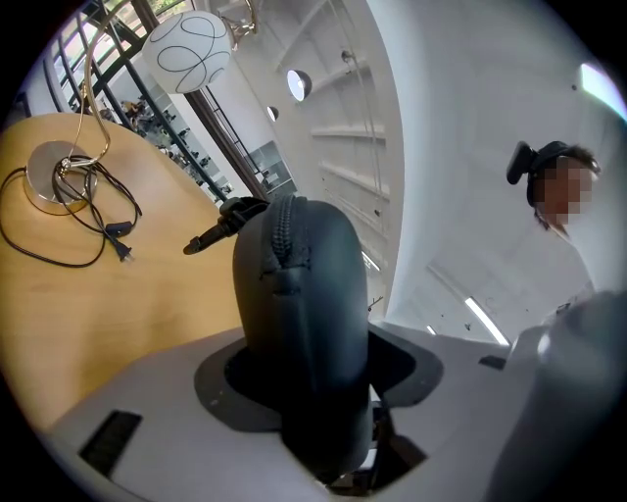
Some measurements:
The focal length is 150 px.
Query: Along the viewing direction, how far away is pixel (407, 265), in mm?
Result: 2678 millimeters
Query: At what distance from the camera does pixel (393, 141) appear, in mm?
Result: 1063 millimeters
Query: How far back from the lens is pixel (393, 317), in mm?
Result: 4976 millimeters
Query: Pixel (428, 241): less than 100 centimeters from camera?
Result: no
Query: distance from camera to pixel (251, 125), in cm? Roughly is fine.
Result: 422 centimeters
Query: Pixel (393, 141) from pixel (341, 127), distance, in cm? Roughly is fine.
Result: 343 centimeters
